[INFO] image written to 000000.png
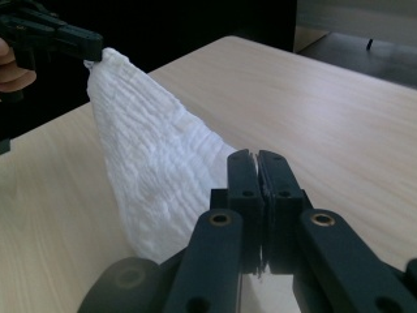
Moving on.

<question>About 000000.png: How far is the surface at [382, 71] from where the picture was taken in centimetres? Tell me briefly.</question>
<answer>About 155.9 centimeters.</answer>
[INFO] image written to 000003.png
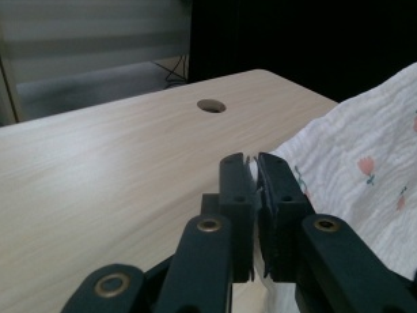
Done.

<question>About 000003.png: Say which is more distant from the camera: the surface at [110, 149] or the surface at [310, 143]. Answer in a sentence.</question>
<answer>The surface at [110, 149], it's more distant.</answer>
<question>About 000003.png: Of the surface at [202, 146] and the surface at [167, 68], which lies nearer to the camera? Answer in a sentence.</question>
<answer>The surface at [202, 146] is closer.</answer>
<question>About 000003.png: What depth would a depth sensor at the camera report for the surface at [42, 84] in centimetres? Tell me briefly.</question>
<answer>Maybe 178.9 centimeters.</answer>
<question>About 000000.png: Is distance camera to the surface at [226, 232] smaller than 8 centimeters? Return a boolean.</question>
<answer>True</answer>
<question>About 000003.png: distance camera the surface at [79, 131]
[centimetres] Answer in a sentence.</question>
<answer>The camera is 38.2 centimeters from the surface at [79, 131].</answer>
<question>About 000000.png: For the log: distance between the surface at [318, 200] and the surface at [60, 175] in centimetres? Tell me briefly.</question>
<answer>Roughly 36.2 centimeters in a straight line.</answer>
